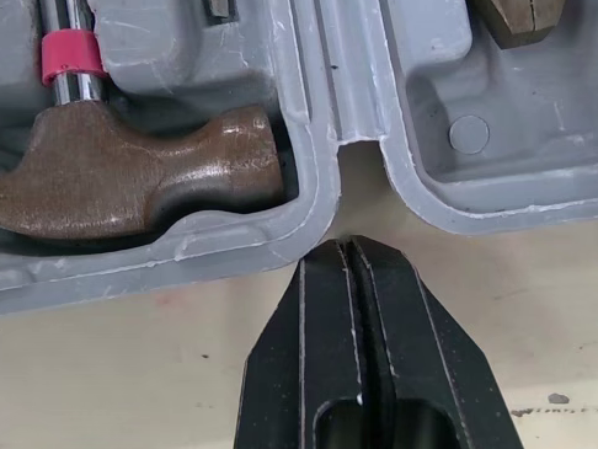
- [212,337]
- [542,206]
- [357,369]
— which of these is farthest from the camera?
[212,337]

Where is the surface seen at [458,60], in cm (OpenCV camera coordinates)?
(2.9, -3.0, 8.9)

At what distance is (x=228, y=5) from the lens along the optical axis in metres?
0.094

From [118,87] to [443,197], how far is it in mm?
66

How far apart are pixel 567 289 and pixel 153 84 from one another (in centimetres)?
9.6

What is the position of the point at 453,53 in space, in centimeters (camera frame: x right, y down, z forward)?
(2.8, -3.1, 8.8)

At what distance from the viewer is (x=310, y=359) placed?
0.206 ft

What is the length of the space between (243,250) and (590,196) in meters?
0.061

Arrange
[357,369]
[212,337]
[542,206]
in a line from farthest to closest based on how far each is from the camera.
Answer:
[212,337] → [542,206] → [357,369]

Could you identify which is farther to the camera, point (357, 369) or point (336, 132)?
point (336, 132)

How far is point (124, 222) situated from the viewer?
86 millimetres

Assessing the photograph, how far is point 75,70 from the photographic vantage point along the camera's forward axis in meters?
0.091

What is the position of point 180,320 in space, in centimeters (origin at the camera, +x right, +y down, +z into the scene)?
(-2.7, 2.2, 10.9)

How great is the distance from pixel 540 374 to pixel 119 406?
0.095 m

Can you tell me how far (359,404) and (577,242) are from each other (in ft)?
0.226

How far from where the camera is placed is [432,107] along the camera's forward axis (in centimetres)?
9.4

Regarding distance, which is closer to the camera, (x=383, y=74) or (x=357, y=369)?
(x=357, y=369)

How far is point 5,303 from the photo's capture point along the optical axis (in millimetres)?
85

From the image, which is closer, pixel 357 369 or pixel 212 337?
pixel 357 369

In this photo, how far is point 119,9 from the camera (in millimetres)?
92

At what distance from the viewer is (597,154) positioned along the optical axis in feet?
0.285

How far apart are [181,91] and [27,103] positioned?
3.2 cm

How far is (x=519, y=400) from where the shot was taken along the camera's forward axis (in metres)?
0.105
